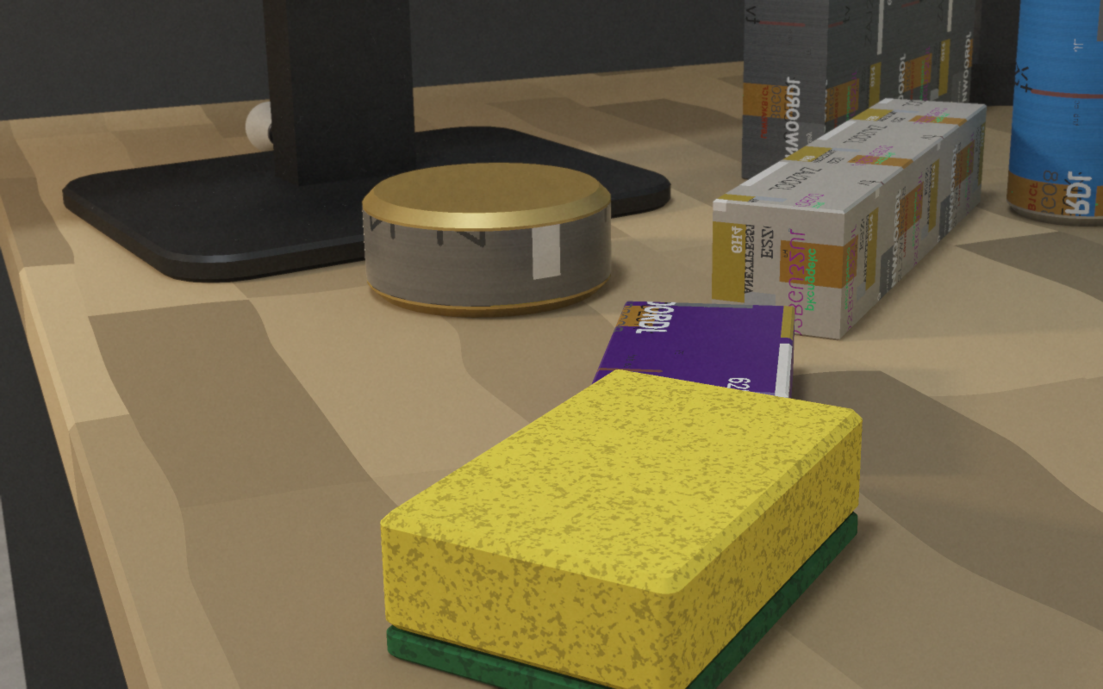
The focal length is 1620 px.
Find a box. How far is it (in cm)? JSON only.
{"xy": [849, 213], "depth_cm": 48.9}
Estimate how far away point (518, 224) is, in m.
0.515
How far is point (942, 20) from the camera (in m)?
0.778
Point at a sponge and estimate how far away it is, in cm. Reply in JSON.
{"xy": [623, 537], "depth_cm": 29.6}
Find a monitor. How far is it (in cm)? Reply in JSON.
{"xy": [317, 157], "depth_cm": 67.3}
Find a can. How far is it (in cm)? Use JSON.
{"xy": [487, 238], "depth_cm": 51.4}
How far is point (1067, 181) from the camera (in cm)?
61.8
